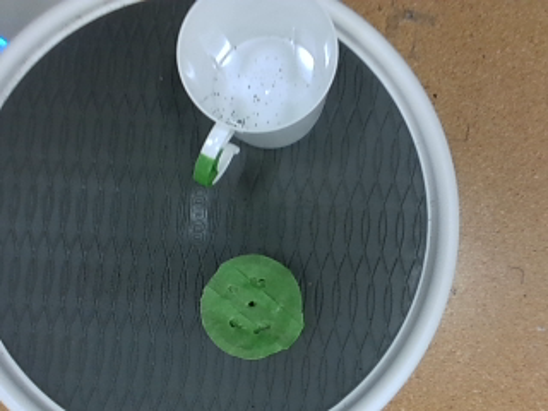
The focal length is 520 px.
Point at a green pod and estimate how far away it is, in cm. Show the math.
Pixel: (254, 309)
Edges: (252, 254), (252, 358)
Size in pixels = 358 − 254 = 104 px
Physical size ≈ 5.2 cm
Depth = focal length × physical size ÷ size in pixels = 520 × 5.2 ÷ 104 = 26.0 cm
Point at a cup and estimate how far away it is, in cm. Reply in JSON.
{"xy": [261, 69], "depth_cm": 30.4}
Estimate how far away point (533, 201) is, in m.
0.479
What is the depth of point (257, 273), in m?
0.272
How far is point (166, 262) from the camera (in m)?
0.311
